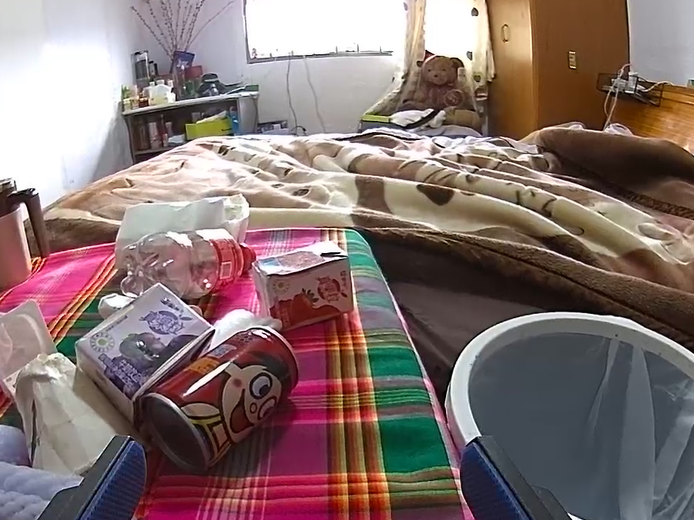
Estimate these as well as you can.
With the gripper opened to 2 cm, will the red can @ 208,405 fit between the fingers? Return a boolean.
false
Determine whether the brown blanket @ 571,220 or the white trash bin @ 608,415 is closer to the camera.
the white trash bin
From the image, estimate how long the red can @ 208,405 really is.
9.4 cm
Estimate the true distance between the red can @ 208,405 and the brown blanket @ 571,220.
73.2 cm
